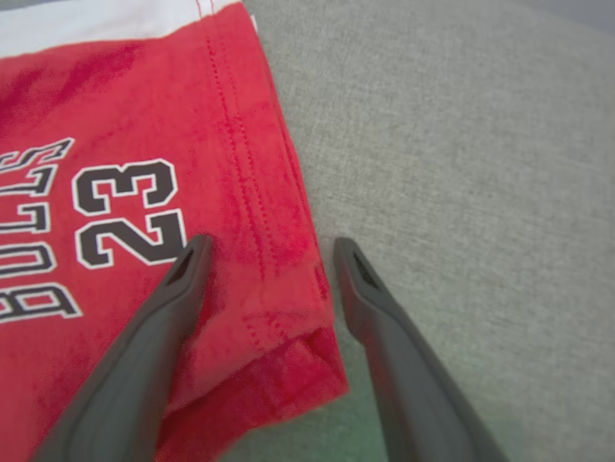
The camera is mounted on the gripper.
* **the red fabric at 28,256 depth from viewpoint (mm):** 88
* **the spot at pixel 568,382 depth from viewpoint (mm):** 114
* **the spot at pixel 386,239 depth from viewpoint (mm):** 117
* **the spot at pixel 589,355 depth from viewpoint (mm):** 118
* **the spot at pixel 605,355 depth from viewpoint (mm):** 119
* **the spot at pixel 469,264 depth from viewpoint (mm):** 120
